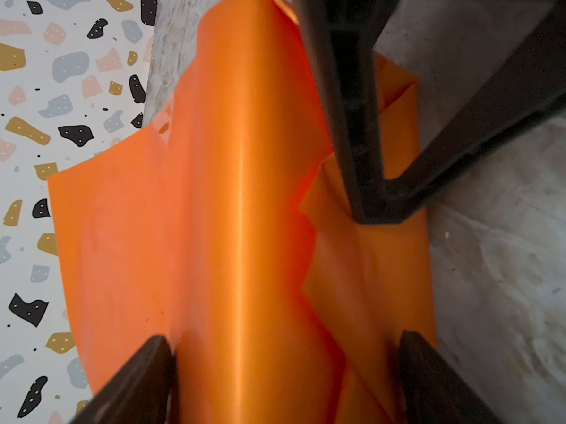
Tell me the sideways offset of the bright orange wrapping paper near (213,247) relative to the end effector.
Best guess: 1.8 cm left.
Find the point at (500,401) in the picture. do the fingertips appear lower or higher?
The fingertips are higher in the picture.
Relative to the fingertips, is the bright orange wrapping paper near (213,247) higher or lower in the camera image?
The bright orange wrapping paper near (213,247) is higher in the camera image.
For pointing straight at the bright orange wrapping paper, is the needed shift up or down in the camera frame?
Should be up.
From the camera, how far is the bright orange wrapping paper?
Depth: 7.6 cm.
